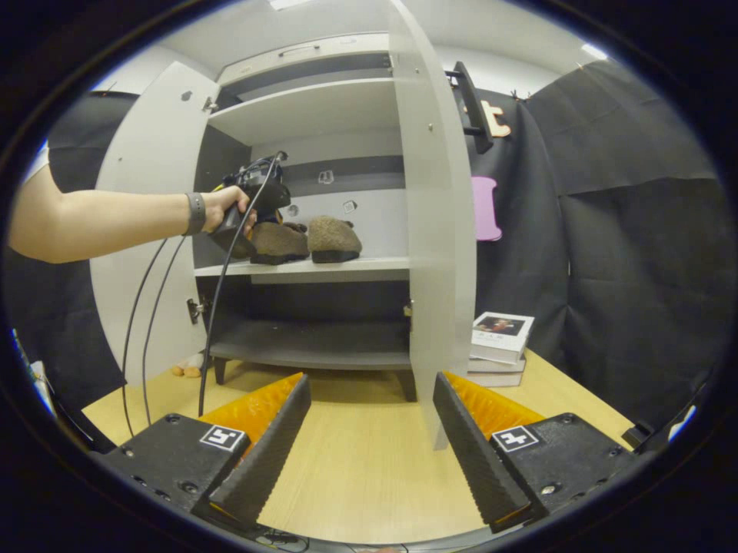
### What is the true 3D distance from the point at <406, 461> to the point at <356, 224>? Answer in a sentence.
Taking depth into account, the point at <406, 461> and the point at <356, 224> are 636 mm apart.

### What is the true 3D distance from the point at <366, 118> to the point at <453, 289>? Answer in a sentence.
Taking depth into account, the point at <366, 118> and the point at <453, 289> are 646 mm apart.

### What is the true 3D distance from the point at <496, 322> to the point at <383, 346>? Answer in a sentence.
Taking depth into account, the point at <496, 322> and the point at <383, 346> are 355 mm apart.

### Which is nearer in depth, the point at <406, 461> or the point at <366, 118>? Answer in a sentence.
Of the point at <406, 461> and the point at <366, 118>, the shallower in depth is the point at <406, 461>.

### Tell me the distance from the camera to the point at <453, 289>. Answer in a sentence.
From the lens, the point at <453, 289> is about 152 mm away.

### Depth reading at the point at <356, 224>? Answer in a sentence.
The z-distance from the camera to the point at <356, 224> is 669 mm.

### Camera-to-point at <496, 322> range? Answer in a sentence.
The depth of the point at <496, 322> is 617 mm.

